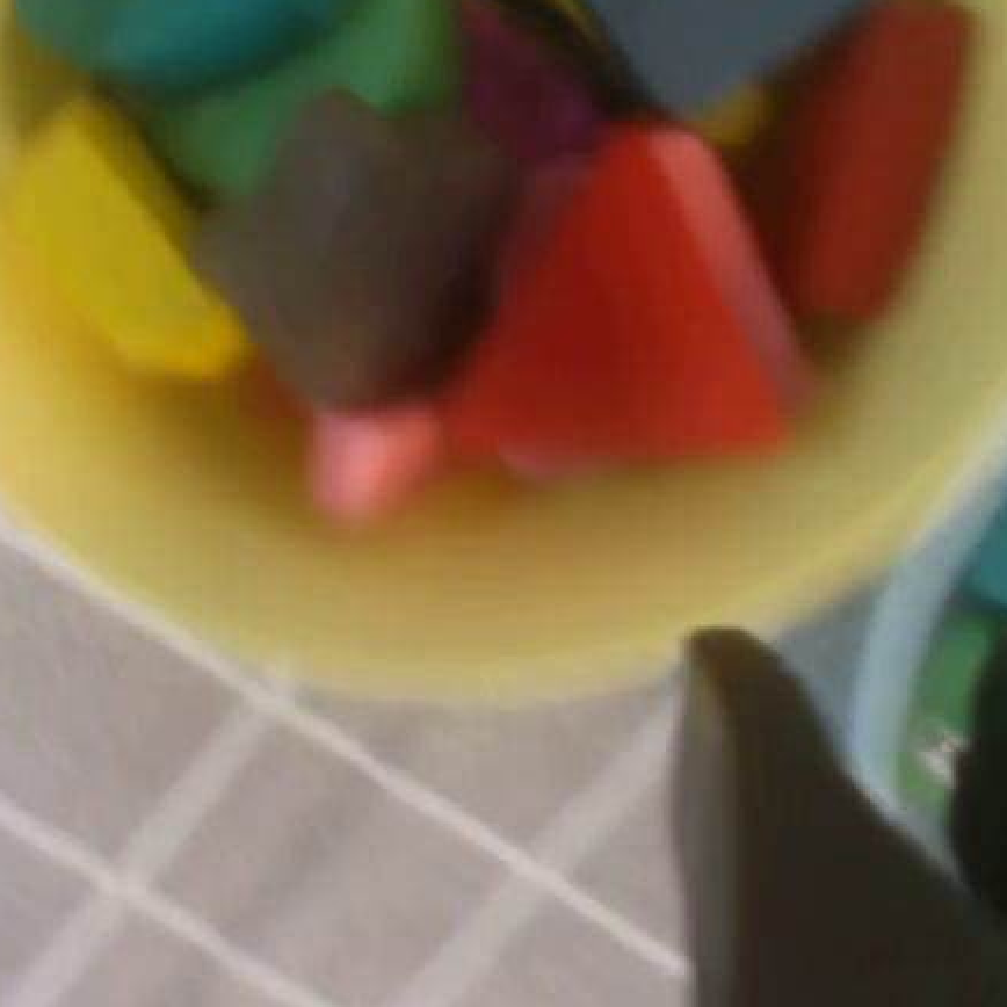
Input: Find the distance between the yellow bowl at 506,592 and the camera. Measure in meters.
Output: I'd estimate 0.151 m.
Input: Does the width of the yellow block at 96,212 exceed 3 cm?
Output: No
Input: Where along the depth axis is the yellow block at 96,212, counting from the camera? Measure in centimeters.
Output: Roughly 14.5 cm.
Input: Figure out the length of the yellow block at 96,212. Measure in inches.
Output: I'd guess 1.2 in.
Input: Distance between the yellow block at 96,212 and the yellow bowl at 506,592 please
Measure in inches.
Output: 2.3 in or so.
